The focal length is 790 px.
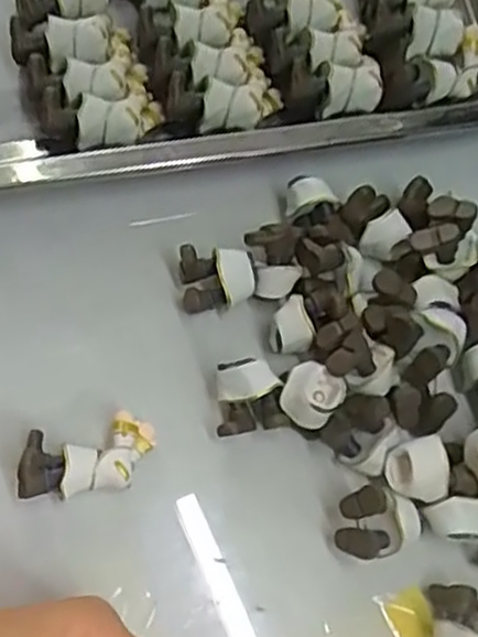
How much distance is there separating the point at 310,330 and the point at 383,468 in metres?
0.057

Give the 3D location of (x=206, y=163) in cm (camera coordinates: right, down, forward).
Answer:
(-1.4, -6.0, 32.1)

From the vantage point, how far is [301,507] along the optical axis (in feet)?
0.954

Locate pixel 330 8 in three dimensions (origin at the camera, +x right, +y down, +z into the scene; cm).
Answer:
(3.8, -13.0, 35.5)

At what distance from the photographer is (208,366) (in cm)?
30.5

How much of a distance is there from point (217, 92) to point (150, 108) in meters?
0.029

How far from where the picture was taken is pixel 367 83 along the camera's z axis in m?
0.342

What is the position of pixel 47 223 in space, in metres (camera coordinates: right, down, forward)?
(-0.078, -0.038, 0.320)

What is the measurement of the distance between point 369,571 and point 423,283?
10.9 cm

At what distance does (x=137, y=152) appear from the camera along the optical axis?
0.316 metres

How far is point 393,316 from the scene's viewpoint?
0.291 metres

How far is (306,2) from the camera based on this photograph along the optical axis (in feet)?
1.150

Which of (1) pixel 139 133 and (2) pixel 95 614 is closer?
(2) pixel 95 614

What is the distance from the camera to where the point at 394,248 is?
0.321 metres

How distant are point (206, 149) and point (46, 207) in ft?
0.222

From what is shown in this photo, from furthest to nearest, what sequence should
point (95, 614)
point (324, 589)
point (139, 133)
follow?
point (139, 133) → point (324, 589) → point (95, 614)

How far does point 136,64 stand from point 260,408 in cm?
15.9

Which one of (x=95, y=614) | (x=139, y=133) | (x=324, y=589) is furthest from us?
(x=139, y=133)

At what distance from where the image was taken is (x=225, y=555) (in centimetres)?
28.1

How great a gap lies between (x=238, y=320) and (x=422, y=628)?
0.132 metres

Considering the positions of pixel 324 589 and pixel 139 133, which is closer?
pixel 324 589

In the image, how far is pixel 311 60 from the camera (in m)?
0.342
